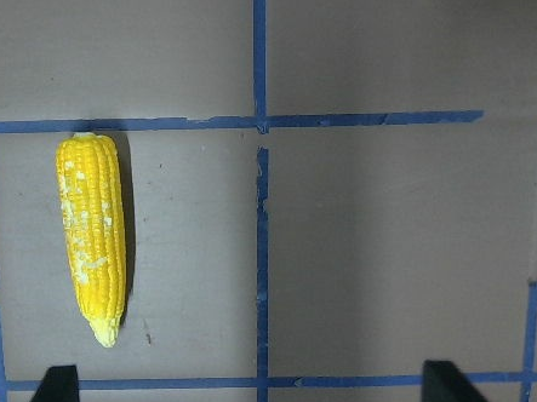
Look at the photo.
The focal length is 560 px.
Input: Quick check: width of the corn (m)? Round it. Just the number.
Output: 0.05
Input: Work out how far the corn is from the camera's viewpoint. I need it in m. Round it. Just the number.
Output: 0.43
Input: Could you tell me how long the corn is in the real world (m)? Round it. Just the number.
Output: 0.18
